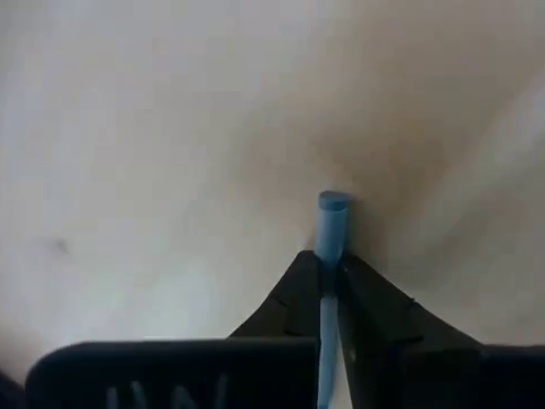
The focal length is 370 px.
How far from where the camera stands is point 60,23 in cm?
11.1

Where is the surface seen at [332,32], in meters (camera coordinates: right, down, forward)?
(0.015, -0.042, 0.089)

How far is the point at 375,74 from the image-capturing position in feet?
0.29

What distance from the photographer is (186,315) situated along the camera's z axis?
0.14 metres

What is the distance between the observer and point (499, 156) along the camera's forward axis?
0.09m

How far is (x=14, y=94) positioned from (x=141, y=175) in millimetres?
50

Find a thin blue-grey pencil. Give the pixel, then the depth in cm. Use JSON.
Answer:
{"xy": [330, 245], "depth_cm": 10.3}

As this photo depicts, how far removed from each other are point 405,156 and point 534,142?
0.098 feet

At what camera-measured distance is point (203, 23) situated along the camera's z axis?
9.8 centimetres

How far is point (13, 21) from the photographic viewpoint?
0.12m

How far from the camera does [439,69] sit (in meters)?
0.08

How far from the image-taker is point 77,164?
128mm

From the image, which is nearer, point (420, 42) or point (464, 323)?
point (420, 42)

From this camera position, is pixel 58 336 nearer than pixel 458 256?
No

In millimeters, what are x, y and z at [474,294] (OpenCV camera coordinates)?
(58, 26, 101)

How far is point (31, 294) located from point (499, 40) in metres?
0.19

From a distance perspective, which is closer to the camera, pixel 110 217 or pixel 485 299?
pixel 485 299
